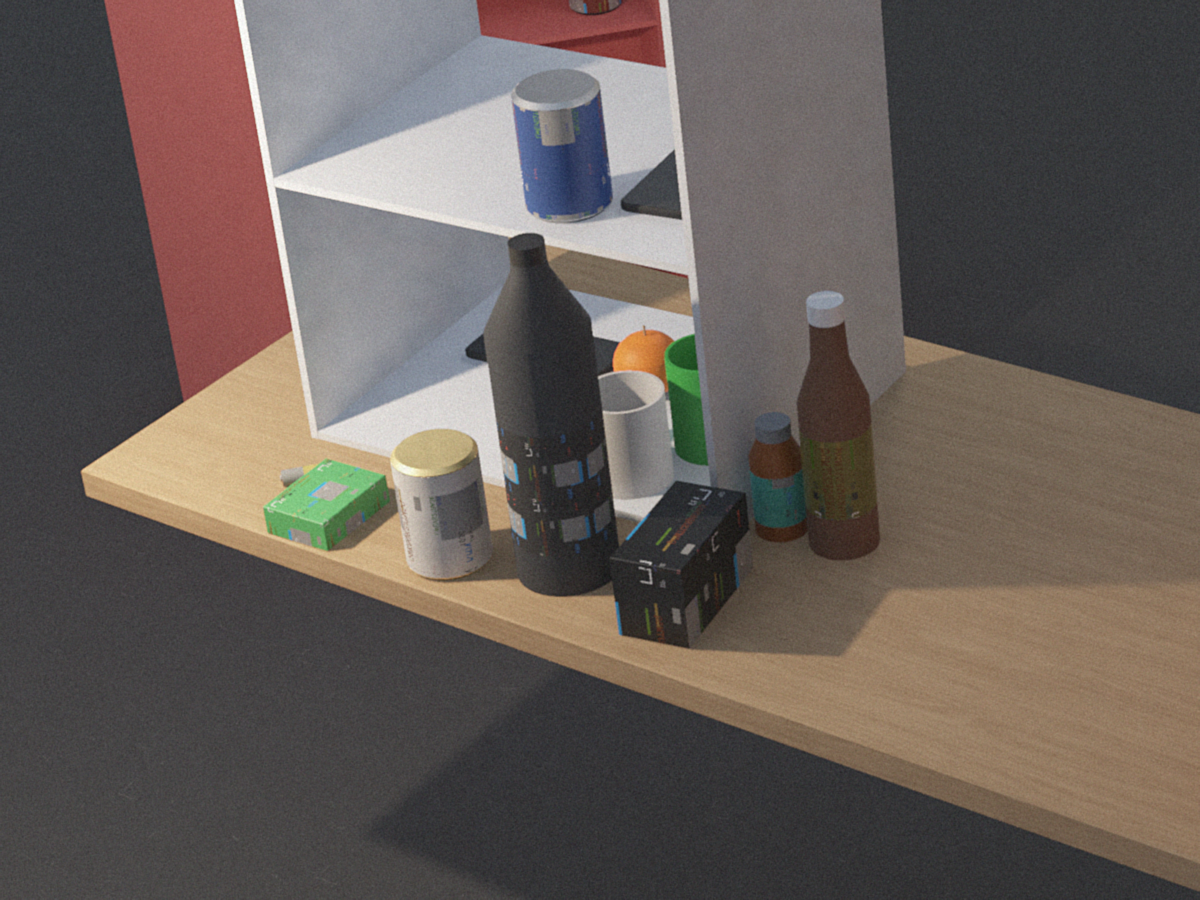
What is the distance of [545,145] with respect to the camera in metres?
2.743

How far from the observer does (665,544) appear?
8.842 feet

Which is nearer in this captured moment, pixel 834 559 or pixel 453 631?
pixel 834 559

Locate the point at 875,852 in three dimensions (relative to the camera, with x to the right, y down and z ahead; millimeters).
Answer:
(282, 412, 3431)

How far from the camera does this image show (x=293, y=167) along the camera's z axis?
9.613ft

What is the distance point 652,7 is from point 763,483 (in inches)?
56.89

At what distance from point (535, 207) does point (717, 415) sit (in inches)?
9.04

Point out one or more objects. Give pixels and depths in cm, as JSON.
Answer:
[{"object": "can", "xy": [562, 145], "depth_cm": 274.1}, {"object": "bottle", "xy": [550, 428], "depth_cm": 270.0}]

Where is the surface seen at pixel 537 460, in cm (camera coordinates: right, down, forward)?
(-5.1, 0.9, 271.7)

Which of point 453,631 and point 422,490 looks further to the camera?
point 453,631

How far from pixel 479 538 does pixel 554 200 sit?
29.2 cm

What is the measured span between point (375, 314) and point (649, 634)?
526 millimetres

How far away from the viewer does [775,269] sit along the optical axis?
2800 mm

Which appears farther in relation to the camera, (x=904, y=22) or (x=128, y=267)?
(x=904, y=22)

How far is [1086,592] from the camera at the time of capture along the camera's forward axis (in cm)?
270.8

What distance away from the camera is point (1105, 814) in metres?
2.459

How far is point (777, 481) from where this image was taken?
2788mm

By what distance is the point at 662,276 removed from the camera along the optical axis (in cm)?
324.8
